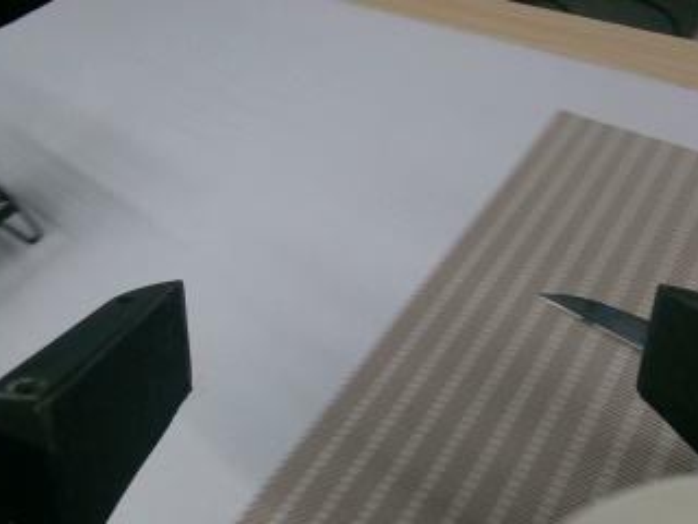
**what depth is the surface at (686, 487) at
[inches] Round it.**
6 in

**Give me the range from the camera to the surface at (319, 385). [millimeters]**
203 mm

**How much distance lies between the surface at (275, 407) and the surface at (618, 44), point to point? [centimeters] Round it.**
35 cm

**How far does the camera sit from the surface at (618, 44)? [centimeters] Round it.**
34 cm

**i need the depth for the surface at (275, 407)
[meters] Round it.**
0.20 m

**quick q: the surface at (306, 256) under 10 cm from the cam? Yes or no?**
No

